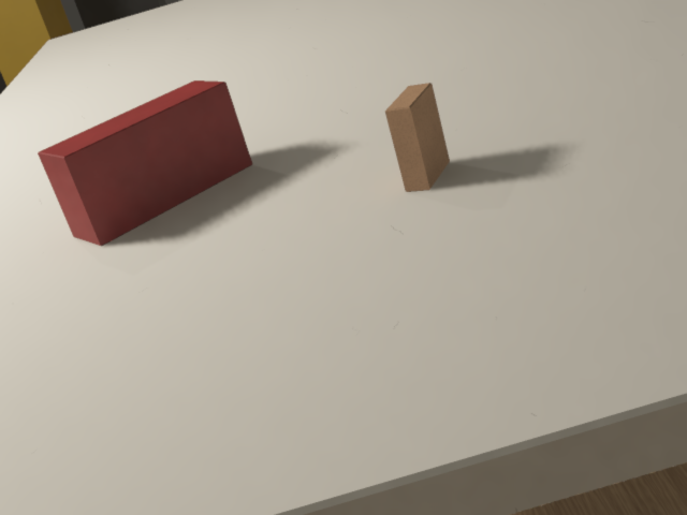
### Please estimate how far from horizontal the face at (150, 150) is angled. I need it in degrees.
90

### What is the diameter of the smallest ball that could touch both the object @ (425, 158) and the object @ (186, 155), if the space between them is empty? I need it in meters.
0.149

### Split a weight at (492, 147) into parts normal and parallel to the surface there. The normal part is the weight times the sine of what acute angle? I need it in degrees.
90

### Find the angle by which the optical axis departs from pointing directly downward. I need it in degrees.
65

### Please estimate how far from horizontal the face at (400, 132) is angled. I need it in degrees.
90

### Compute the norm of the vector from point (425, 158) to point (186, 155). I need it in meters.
0.183

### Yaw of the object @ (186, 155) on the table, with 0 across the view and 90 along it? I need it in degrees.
42

